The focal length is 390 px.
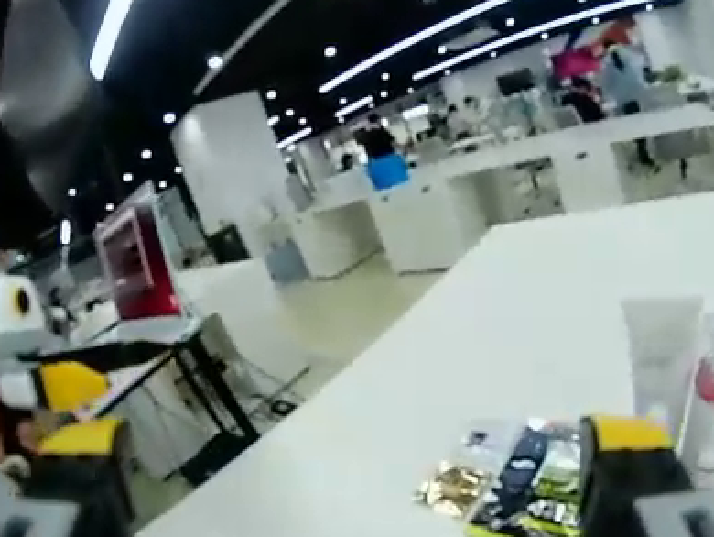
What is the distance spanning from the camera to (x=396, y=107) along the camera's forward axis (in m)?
5.182

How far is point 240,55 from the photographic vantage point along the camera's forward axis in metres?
3.786

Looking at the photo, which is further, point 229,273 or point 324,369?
point 324,369

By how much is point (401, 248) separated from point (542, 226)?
86.10 inches

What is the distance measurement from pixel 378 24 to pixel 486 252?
4.313 m

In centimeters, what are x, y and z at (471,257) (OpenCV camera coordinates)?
(29.3, -2.7, 95.3)

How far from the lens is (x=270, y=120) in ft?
15.947

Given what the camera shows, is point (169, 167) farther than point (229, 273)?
Yes

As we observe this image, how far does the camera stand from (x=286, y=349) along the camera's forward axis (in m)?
2.199

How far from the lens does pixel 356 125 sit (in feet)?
16.390

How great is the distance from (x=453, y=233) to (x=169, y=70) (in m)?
3.309

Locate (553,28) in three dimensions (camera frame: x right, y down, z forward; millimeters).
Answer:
(3080, -3699, 4526)

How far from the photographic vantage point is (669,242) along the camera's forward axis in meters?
0.573

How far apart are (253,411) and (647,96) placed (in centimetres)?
416.1

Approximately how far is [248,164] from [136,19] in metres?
2.422

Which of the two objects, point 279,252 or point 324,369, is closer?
point 324,369

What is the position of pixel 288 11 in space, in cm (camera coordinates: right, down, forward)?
(-69.5, -258.1, 320.3)

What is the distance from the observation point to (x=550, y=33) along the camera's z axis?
4.578 m

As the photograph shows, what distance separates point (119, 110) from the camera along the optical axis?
3580 millimetres

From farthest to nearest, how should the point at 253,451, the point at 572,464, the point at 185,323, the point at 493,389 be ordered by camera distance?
the point at 185,323 > the point at 253,451 > the point at 493,389 > the point at 572,464

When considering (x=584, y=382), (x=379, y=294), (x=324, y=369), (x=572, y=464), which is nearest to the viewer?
(x=572, y=464)

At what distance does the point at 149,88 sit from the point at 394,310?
3.534m

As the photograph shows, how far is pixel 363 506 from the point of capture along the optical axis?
362 mm
